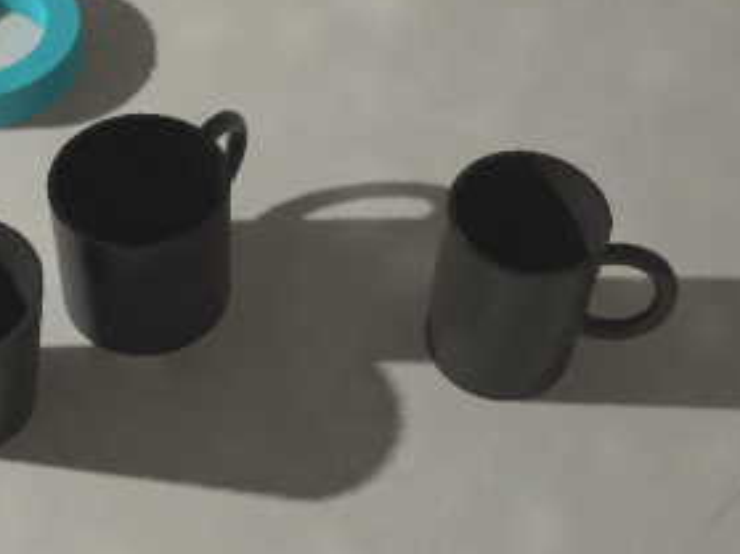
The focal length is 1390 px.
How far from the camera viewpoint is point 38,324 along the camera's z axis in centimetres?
56.0

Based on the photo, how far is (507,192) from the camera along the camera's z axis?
621 millimetres

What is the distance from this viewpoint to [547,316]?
58.5 cm

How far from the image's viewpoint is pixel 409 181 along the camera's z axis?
0.709 metres

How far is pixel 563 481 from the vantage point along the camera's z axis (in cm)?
61.4

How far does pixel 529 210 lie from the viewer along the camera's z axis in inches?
24.80

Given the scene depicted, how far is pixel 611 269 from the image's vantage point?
2.248 feet

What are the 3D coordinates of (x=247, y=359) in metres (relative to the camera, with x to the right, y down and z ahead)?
(-0.055, 0.037, 0.639)

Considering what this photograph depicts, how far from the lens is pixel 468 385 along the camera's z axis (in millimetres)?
632

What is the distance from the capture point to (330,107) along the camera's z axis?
73.7 centimetres
